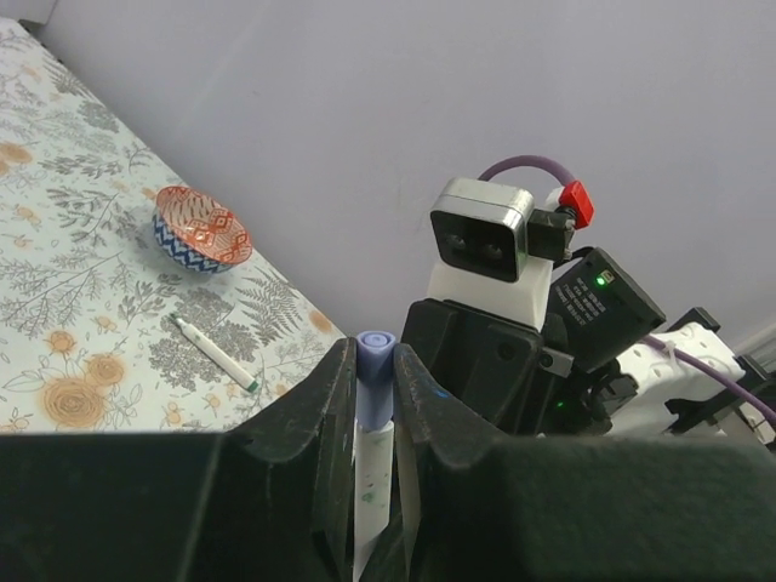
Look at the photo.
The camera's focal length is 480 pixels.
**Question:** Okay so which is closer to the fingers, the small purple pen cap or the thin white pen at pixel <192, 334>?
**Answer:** small purple pen cap

